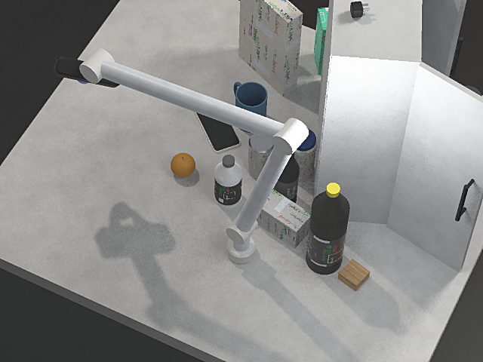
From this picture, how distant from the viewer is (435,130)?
3.071m

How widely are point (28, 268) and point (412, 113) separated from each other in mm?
1004

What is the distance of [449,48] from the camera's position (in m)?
3.287

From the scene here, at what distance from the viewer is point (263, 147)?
11.339ft

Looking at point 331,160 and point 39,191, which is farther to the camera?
point 39,191

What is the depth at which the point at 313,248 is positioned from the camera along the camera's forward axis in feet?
10.908

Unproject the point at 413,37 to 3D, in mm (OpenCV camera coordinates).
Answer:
(364, -304, 2992)

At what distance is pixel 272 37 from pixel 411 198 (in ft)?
1.871

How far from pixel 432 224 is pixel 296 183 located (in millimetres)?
346

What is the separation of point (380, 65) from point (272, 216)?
1.900 ft

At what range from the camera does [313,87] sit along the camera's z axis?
371.6 centimetres

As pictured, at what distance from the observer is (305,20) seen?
462.7 cm

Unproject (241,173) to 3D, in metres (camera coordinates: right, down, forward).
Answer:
(0.001, -0.019, 3.420)

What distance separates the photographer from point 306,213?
3403mm

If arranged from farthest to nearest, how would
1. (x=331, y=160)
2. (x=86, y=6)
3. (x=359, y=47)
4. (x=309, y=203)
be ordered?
(x=86, y=6) → (x=309, y=203) → (x=331, y=160) → (x=359, y=47)

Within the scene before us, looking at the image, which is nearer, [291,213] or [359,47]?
[359,47]

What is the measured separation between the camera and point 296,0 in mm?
4676
